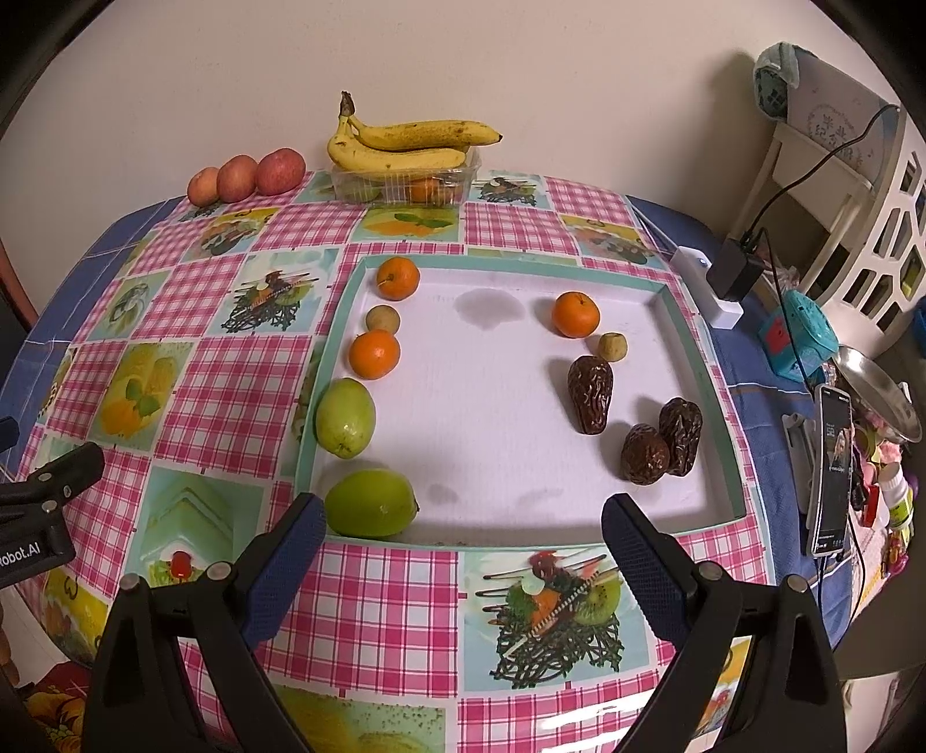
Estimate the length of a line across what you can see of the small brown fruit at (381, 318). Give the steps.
Physical size ≈ 2.7 cm
Endpoints: (365, 316), (400, 321)
Size in pixels = √((400 - 365)² + (321 - 316)²) = 35 px
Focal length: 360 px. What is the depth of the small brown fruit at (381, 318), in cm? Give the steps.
Distance from the camera = focal length × physical size / size in pixels = 360 × 2.7 / 35 = 27.8 cm
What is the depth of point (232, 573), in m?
0.062
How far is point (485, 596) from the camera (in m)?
0.177
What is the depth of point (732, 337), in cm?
30.9
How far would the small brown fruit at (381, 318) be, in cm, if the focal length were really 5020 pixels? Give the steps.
Distance from the camera = focal length × physical size / size in pixels = 5020 × 2.7 / 35 = 387.3 cm
